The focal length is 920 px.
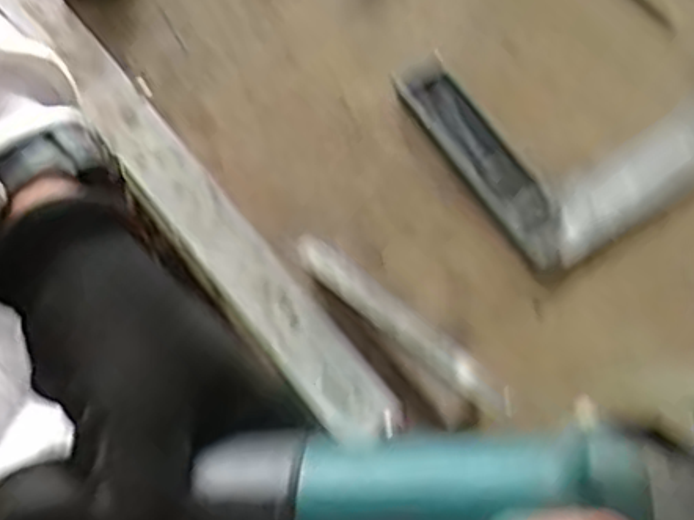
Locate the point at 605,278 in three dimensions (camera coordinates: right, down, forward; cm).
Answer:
(18.6, 1.4, 65.9)

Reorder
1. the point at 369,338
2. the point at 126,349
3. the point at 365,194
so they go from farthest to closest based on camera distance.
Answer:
the point at 365,194 > the point at 369,338 > the point at 126,349

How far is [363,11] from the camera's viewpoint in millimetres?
762

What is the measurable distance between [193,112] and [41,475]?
18.71 inches

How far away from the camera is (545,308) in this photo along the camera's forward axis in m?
0.656

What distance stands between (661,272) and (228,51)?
1.235 feet

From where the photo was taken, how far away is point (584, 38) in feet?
2.389

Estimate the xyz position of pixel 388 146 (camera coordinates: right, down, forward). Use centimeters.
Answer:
(3.2, -8.7, 70.2)

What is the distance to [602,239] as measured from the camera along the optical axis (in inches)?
26.86

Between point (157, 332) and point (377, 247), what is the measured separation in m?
0.402

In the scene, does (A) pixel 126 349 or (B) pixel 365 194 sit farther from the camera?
(B) pixel 365 194

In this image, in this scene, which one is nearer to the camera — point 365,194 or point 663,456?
point 663,456

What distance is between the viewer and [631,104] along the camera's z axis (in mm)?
689

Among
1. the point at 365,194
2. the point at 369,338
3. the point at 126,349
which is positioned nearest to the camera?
the point at 126,349

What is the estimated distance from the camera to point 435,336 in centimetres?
61.6

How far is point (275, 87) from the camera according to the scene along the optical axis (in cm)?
72.3

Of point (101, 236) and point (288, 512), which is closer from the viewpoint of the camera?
point (288, 512)

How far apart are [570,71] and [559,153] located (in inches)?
2.87

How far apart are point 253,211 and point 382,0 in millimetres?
220

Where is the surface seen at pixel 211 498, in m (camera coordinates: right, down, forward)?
(-0.040, 0.071, 0.273)

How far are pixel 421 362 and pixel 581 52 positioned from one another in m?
0.289

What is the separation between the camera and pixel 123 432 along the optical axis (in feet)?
0.882

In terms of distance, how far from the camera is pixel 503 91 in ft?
2.366
